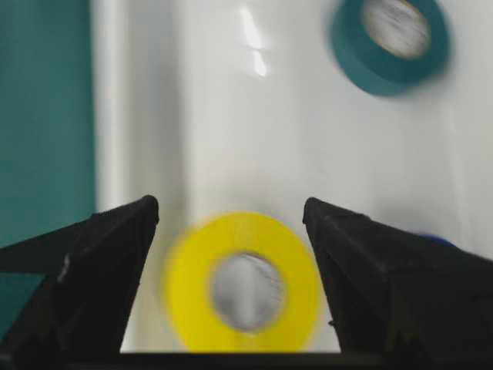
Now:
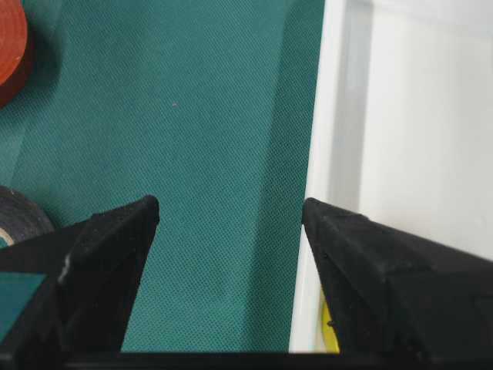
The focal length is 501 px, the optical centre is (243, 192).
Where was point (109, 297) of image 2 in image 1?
on the gripper
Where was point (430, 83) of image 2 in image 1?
[258, 44]
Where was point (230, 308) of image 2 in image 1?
hidden
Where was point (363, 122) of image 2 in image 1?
[191, 92]
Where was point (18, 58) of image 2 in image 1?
out of view
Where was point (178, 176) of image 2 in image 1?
out of view
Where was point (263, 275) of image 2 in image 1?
hidden
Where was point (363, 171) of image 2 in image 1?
[194, 142]
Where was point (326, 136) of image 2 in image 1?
[125, 110]
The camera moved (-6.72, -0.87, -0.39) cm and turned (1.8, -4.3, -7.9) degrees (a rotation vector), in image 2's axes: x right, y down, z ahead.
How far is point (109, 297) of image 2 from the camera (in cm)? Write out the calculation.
Same point in image 1: it moves with the camera, so can't triangulate
Estimated depth ≈ 12.4 cm
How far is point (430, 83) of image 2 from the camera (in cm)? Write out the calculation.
Same point in image 1: (258, 44)
Lens distortion: small
Without the rotation = (258, 44) rotated by (-1.8, 4.3, 7.9) degrees = (315, 66)
Shift in x = 315 − 430 = -115 px
Pixels from centre = 315 − 243 = 72 px
Depth = (focal length × move right − pixels from centre × move ahead) / shift = (501 × (-6.72) − 72 × (-0.39)) / (-115) = (-3366.72 − (-28.08)) / (-115) = -3338.64 / (-115) = 29.0 cm
